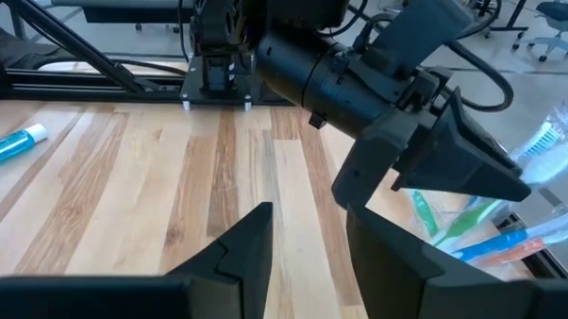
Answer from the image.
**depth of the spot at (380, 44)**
It's 7.7 in away.

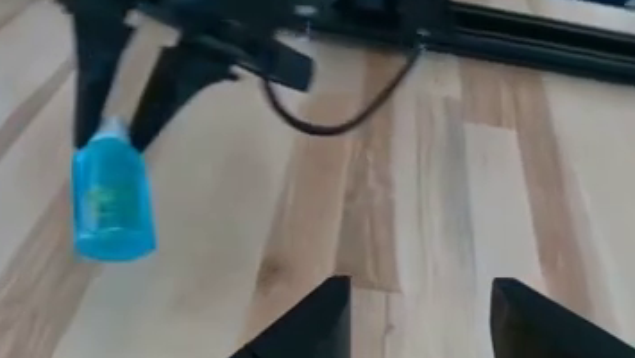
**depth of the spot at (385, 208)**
It's 15.3 in away.

